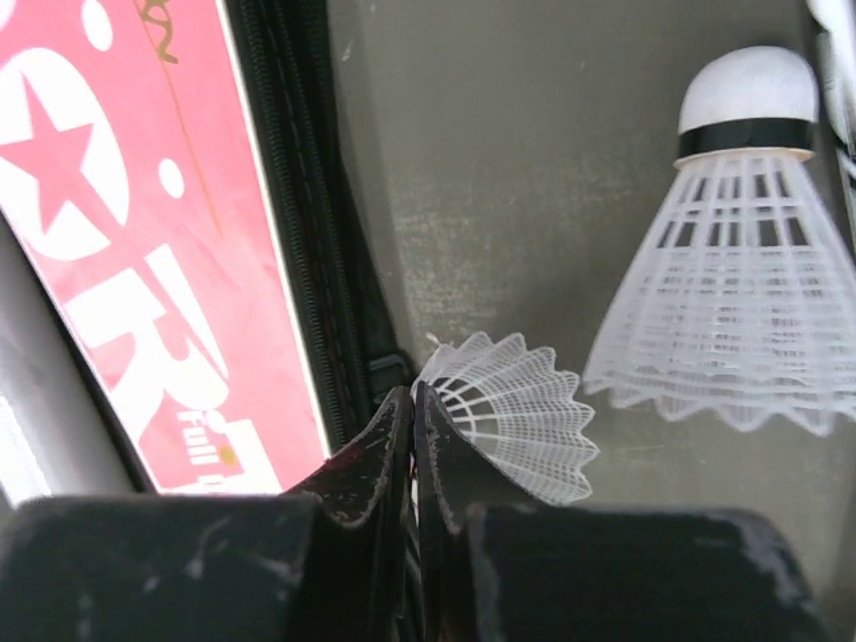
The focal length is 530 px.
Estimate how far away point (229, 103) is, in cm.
17.5
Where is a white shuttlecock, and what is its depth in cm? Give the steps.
Location: (506, 397)
Edge pixels: (460, 348), (584, 463)
Apparent span = sqrt((584 - 460)^2 + (463 - 348)^2) = 169 px
True span ≈ 5.6 cm
Depth = focal length * true span / apparent span = 530 * 5.6 / 169 = 17.6 cm
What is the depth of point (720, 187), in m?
0.12
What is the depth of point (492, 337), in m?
0.18
